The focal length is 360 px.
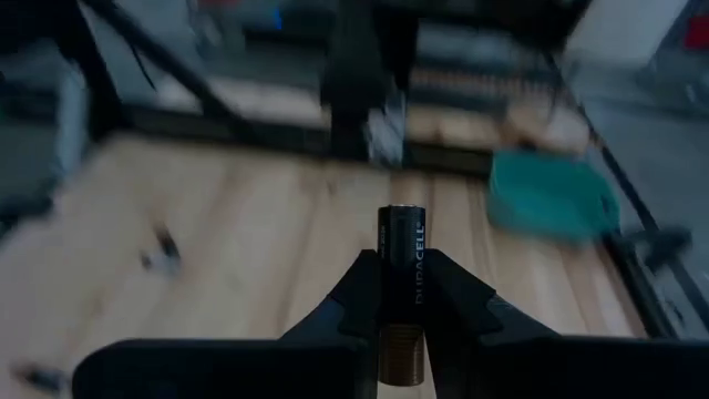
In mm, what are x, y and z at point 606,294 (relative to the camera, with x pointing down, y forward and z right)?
(109, 419, 292)

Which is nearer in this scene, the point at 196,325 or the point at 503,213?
the point at 196,325

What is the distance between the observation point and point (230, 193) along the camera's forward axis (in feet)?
1.590

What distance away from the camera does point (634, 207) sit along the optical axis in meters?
1.787

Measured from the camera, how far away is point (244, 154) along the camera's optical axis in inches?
21.35

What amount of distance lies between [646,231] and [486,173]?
0.205 metres

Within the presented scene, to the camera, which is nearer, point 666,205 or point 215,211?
point 215,211

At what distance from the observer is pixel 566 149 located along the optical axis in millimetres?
573

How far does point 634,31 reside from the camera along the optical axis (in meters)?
0.450

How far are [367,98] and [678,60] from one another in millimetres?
3532

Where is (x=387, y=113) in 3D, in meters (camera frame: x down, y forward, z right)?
(-0.144, 0.593, 0.049)

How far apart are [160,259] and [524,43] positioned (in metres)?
0.402

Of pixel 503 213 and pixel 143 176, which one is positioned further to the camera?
pixel 143 176

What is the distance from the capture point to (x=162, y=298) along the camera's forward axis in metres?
0.371

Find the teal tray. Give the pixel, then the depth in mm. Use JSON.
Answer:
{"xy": [553, 194], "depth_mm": 519}

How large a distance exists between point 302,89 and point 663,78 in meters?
3.339

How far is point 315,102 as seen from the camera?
654 mm

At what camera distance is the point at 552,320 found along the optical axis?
0.389 m
